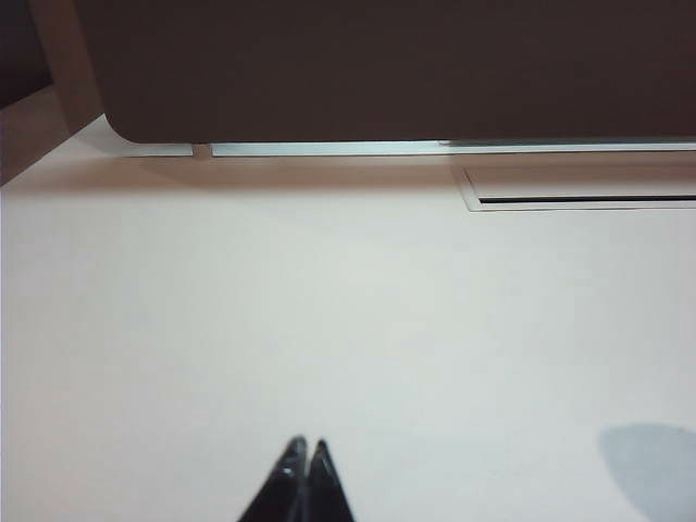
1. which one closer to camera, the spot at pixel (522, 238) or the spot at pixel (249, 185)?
the spot at pixel (522, 238)
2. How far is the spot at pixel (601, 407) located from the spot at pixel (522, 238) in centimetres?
19.3cm
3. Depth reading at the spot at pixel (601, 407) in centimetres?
28.1cm
